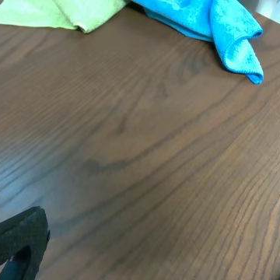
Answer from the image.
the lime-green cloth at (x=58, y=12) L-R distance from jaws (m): left: 0.171
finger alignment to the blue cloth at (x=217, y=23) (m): right: 0.065; up: 0.072
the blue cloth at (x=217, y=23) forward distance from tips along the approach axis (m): 0.308
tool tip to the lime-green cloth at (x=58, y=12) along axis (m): 0.356
